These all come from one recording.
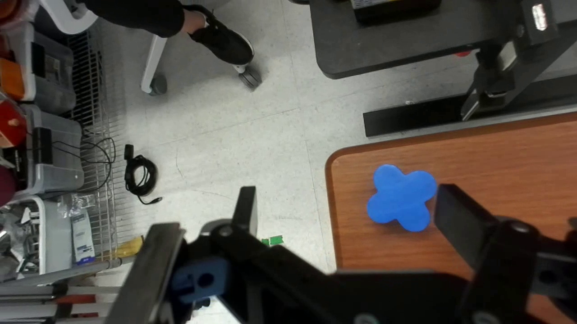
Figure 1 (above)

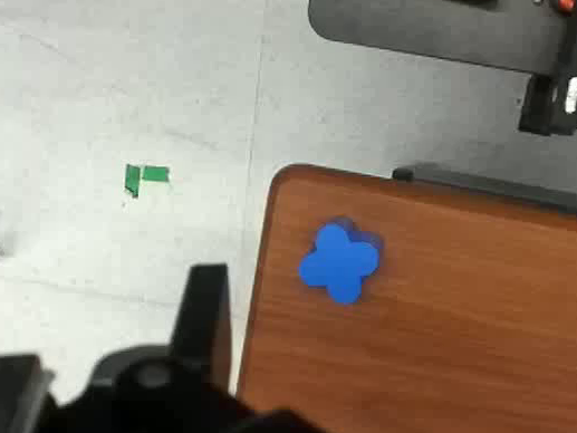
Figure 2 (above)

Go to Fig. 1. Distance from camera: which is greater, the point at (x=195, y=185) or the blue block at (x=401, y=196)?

point at (x=195, y=185)

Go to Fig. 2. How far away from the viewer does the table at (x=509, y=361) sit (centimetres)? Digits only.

47.0

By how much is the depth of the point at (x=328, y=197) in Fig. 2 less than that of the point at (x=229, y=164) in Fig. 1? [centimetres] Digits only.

67.3

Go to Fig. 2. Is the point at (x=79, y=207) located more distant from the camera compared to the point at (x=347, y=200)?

Yes

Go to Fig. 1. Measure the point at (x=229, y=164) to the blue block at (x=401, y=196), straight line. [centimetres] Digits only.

98.8

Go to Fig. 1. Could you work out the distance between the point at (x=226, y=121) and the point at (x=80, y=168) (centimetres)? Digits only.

53.9

